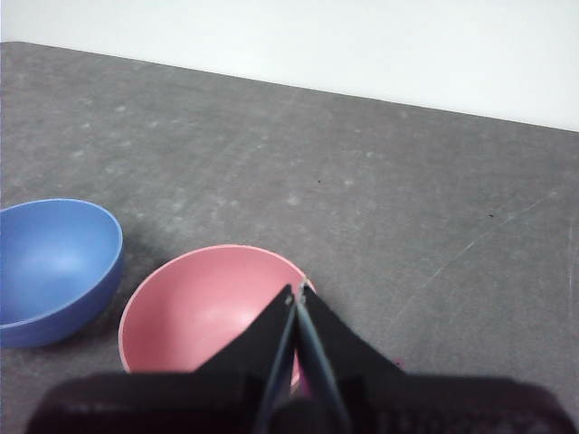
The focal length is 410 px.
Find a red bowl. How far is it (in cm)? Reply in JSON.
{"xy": [204, 308], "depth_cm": 37.0}
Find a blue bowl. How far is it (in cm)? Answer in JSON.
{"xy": [50, 266], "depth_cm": 40.9}
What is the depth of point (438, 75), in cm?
71.8
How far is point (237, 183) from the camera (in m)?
0.551
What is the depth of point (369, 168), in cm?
59.4
